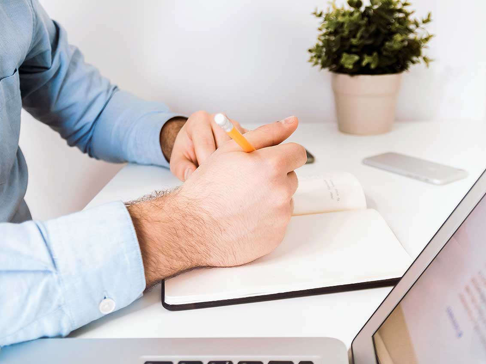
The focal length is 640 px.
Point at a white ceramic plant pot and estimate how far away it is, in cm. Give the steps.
Pixel: (365, 102)
Edges: (336, 106), (395, 97)
Apparent size = sqrt((395 - 336)^2 + (106 - 97)^2) = 60 px
Physical size ≈ 8.5 cm
Depth = focal length * physical size / apparent size = 640 * 8.5 / 60 = 90.7 cm
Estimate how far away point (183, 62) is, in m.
1.036
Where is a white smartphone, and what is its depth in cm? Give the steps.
Pixel: (416, 169)
Edges: (366, 158), (465, 176)
Apparent size = sqrt((465 - 366)^2 + (176 - 158)^2) = 101 px
Physical size ≈ 11.6 cm
Depth = focal length * physical size / apparent size = 640 * 11.6 / 101 = 73.5 cm
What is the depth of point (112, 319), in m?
0.484
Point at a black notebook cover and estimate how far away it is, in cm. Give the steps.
Pixel: (278, 295)
Edges: (162, 304), (396, 282)
Apparent size = sqrt((396 - 162)^2 + (304 - 282)^2) = 235 px
Physical size ≈ 18.0 cm
Depth = focal length * physical size / apparent size = 640 * 18.0 / 235 = 49.0 cm
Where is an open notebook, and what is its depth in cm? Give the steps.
Pixel: (306, 252)
Edges: (164, 304), (386, 224)
Apparent size = sqrt((386 - 164)^2 + (304 - 224)^2) = 236 px
Physical size ≈ 19.1 cm
Depth = focal length * physical size / apparent size = 640 * 19.1 / 236 = 51.8 cm
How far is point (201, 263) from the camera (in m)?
0.517
